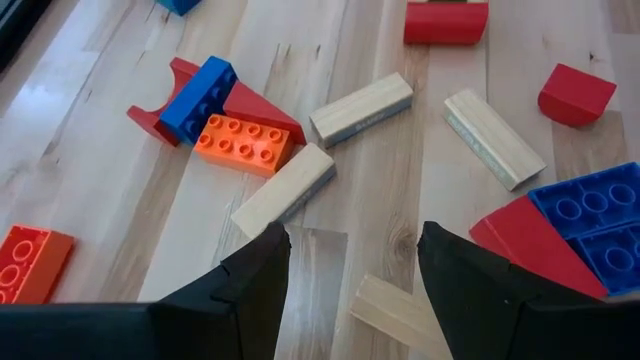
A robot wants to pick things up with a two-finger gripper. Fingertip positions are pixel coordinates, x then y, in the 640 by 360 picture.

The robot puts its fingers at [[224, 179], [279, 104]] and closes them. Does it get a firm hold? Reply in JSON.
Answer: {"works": true}

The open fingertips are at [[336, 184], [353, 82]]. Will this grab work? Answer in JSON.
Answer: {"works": false, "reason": "slips"}

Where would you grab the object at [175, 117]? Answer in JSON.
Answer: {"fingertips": [[194, 171], [273, 100]]}

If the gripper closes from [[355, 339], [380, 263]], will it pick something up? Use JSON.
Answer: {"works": true}

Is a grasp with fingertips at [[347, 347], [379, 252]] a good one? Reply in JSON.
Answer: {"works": true}

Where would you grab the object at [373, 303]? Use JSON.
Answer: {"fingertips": [[349, 351], [404, 259]]}

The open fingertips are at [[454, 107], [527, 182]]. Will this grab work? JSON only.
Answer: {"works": false, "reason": "finger_hits_object"}

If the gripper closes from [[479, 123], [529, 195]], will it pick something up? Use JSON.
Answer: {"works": false, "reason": "finger_hits_object"}

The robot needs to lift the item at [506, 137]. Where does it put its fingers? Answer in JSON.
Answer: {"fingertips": [[459, 156], [514, 125]]}

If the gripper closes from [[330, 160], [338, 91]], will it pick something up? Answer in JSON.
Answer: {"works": false, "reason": "blocked"}

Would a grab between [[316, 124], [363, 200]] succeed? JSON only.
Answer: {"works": false, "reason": "finger_hits_object"}

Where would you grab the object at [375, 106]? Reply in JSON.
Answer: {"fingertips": [[346, 92], [377, 137]]}

